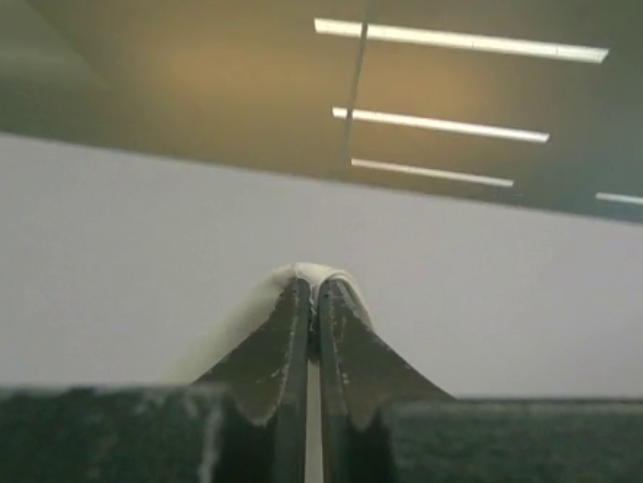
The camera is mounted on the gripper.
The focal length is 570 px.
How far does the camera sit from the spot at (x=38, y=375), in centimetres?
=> 66.5 centimetres
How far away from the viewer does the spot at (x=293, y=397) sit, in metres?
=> 0.078 metres
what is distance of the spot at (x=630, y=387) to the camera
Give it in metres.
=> 0.603 metres
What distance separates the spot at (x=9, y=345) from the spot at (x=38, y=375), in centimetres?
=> 5.3 centimetres
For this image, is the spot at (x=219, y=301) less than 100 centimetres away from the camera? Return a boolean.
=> true
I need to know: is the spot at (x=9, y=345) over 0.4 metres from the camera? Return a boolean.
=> true
